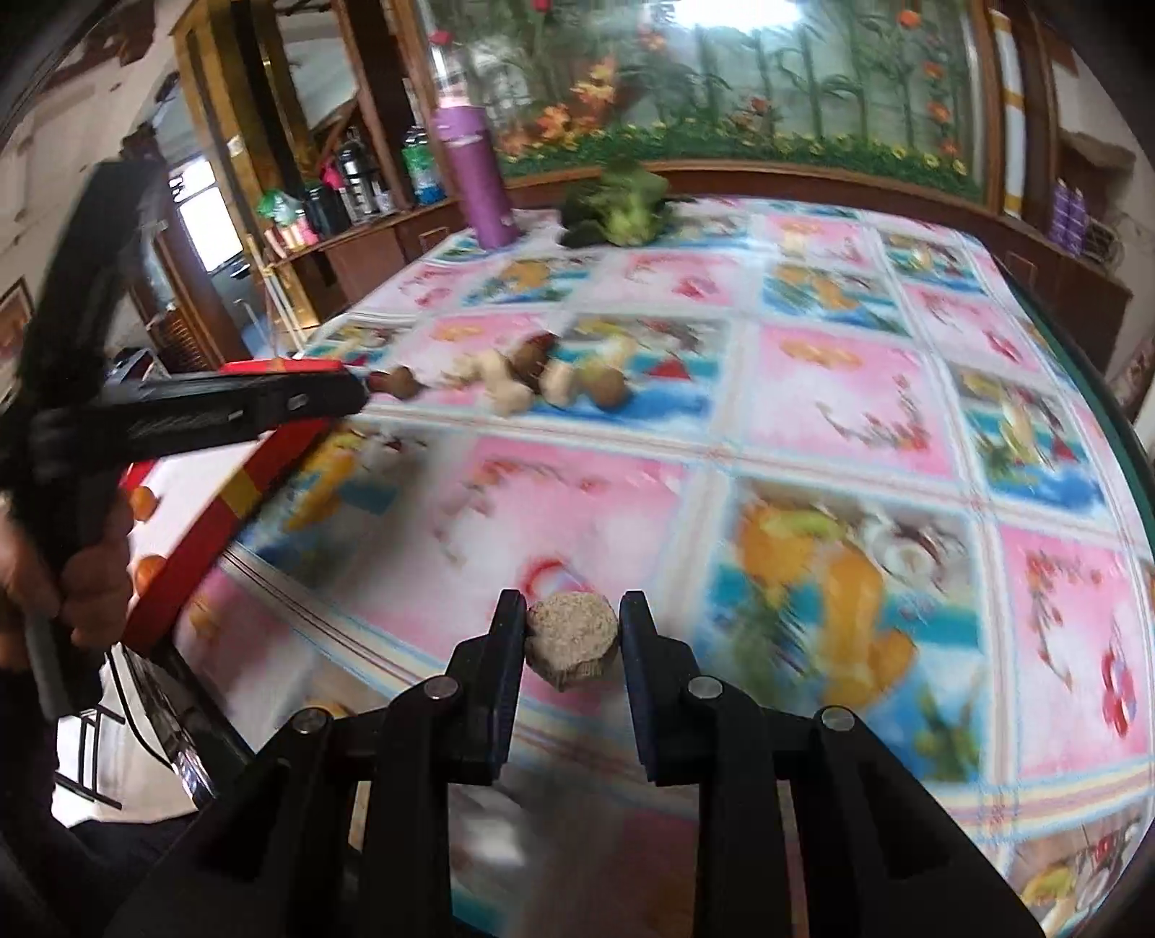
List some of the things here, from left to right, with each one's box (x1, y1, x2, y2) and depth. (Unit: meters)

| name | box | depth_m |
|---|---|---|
| black thermos | [303, 182, 352, 240] | 1.290 |
| brown mushroom | [367, 366, 424, 401] | 0.289 |
| purple plastic bottle | [433, 104, 521, 250] | 0.416 |
| brown mushroom | [510, 341, 550, 394] | 0.274 |
| green leafy vegetable | [560, 161, 672, 247] | 0.402 |
| brown mushroom | [582, 367, 632, 411] | 0.236 |

